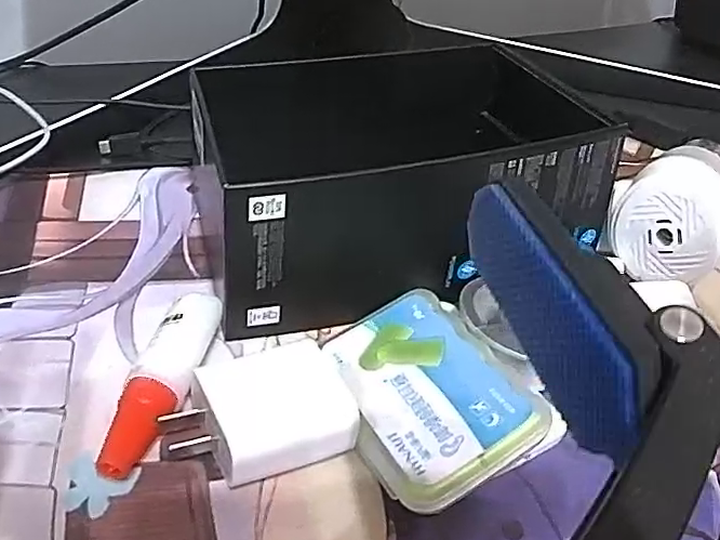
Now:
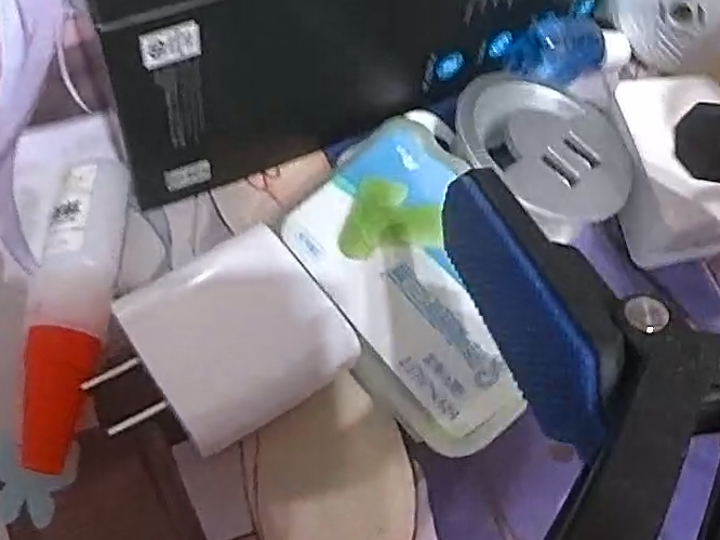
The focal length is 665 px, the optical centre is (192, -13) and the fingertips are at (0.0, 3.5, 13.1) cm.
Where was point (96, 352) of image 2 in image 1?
[174, 401]
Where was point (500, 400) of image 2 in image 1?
[463, 468]
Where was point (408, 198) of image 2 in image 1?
[413, 335]
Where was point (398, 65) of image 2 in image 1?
[428, 263]
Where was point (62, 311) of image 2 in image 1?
[156, 370]
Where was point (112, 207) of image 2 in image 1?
[207, 318]
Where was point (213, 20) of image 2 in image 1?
[297, 195]
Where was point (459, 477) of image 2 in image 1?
[421, 533]
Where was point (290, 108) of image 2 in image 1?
[342, 275]
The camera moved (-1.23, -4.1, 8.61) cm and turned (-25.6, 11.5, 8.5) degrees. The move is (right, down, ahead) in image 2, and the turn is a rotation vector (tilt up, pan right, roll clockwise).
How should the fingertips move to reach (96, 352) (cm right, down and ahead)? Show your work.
Match in image 1: (174, 401)
Lens distortion: too large to triangulate
Depth ≈ 14.0 cm
Right of the camera ≈ -2.3 cm
Down from the camera ≈ 8.7 cm
From the fingertips = (right, down, depth) - fingertips = (-2.3, 8.7, 14.0) - (0.0, 3.5, 13.1) = (-2.3, 5.2, 0.9) cm
Is that point where the fingertips would close? no
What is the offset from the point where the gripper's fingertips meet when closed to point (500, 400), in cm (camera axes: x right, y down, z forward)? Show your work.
Match in image 1: (463, 468)
Lens distortion: too large to triangulate
Depth ≈ 11.5 cm
Right of the camera ≈ 6.8 cm
Down from the camera ≈ 9.2 cm
From the fingertips = (right, down, depth) - fingertips = (6.8, 9.2, 11.5) - (0.0, 3.5, 13.1) = (6.8, 5.7, -1.6) cm
Is that point where the fingertips would close? no
